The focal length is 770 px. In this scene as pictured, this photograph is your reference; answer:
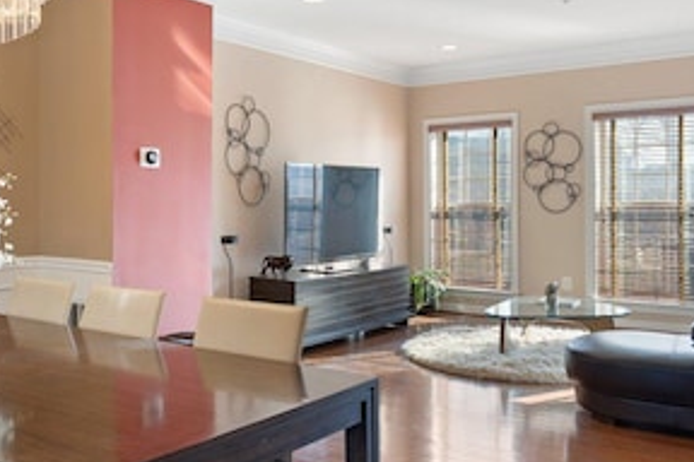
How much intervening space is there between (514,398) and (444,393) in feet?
1.43

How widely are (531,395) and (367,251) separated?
2.76m

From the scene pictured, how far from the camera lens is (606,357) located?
4525mm

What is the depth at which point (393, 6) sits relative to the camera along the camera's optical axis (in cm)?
599

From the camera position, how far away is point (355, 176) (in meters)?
7.36

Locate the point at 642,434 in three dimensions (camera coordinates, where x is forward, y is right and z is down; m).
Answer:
(4.43, 1.57, 1.10)

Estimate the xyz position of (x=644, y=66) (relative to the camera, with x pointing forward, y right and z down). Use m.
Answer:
(7.62, 2.76, -1.56)

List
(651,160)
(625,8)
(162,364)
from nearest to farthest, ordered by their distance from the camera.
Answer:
(162,364) < (625,8) < (651,160)

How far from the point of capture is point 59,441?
1.63 metres

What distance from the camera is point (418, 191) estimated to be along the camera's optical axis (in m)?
8.89

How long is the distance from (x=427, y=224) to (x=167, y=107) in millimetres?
4592

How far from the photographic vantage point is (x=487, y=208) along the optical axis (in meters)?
8.52

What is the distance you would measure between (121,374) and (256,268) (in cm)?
440

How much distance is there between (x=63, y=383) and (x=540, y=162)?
6685mm

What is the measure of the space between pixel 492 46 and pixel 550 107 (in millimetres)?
898

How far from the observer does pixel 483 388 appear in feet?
17.6

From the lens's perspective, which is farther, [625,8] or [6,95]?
[625,8]

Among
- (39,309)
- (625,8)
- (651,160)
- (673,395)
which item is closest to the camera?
(39,309)

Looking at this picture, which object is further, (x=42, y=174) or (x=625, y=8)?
(x=625, y=8)

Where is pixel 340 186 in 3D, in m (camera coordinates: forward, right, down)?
(7.16, -0.08, -0.42)

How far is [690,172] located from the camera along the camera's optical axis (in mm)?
7497

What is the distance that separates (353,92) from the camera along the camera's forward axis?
313 inches

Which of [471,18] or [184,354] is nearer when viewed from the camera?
[184,354]
